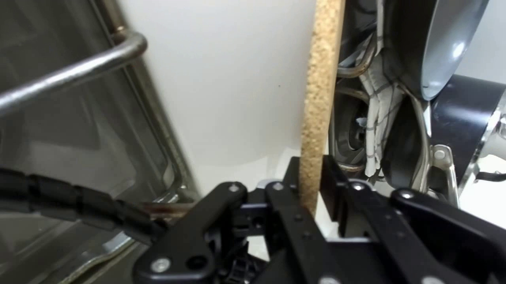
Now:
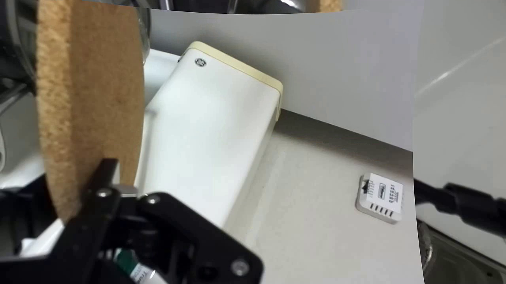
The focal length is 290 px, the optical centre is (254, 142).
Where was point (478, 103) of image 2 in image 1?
out of view
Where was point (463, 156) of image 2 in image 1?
out of view
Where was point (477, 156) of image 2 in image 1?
out of view
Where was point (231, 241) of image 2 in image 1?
on the gripper
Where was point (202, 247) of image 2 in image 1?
on the gripper
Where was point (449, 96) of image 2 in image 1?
out of view
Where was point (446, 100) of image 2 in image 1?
out of view
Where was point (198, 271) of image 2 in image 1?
on the gripper
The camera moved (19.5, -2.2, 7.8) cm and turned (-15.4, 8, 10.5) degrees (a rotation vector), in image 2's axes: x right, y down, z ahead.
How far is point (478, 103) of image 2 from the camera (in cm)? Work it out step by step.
Match in image 1: out of view, so can't triangulate
Estimated depth ~ 46.2 cm
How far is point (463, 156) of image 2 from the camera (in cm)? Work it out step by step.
Match in image 1: out of view, so can't triangulate
Estimated depth ~ 52.5 cm
